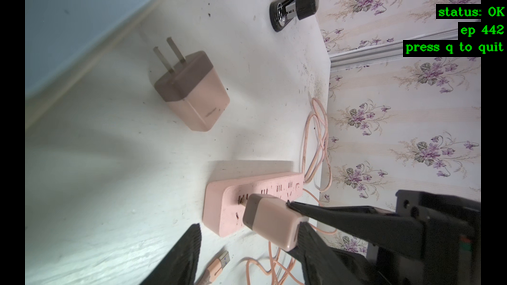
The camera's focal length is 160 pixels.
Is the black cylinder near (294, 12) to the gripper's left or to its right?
right
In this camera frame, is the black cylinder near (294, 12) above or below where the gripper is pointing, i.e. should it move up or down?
up
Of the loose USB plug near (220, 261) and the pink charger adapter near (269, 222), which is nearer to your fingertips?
pink charger adapter
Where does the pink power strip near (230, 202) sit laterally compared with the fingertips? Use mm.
left: 19
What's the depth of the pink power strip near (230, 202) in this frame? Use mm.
150
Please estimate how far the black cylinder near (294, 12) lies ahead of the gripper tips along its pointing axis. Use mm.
220
